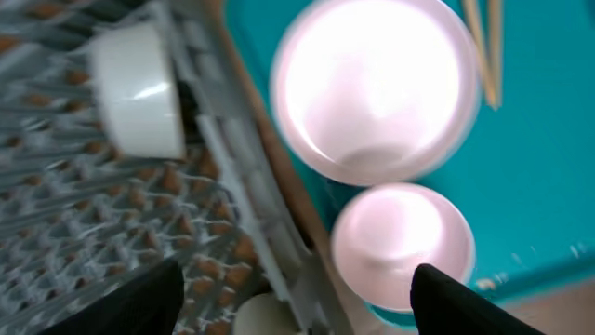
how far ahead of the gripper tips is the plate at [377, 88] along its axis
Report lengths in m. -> approximately 0.230 m
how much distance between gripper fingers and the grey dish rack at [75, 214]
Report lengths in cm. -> approximately 38.6 cm
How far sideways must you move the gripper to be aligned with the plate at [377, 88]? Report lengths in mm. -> right by 79 mm
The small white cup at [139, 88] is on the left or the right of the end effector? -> left
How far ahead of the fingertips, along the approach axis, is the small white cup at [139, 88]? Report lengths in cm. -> approximately 14.1 cm
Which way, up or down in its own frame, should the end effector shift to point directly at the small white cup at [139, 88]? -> up
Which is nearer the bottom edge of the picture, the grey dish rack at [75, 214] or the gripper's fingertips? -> the gripper's fingertips
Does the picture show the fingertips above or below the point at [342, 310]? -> above
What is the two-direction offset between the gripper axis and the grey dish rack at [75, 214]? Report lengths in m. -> left by 0.273 m and down by 0.141 m
